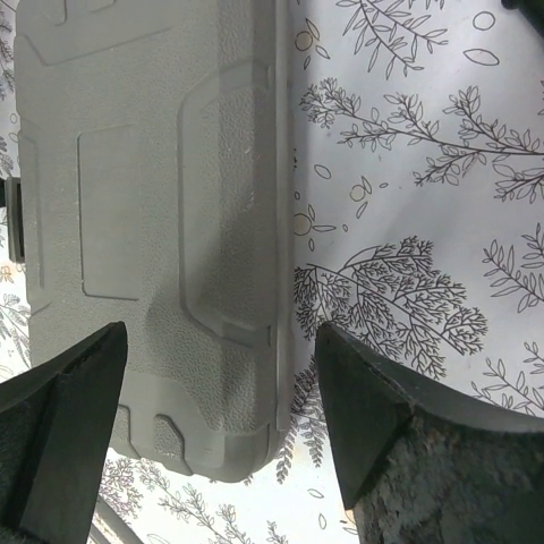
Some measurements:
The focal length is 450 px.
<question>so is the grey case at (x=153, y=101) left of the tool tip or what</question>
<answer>yes</answer>
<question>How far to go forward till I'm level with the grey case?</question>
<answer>approx. 64 mm</answer>
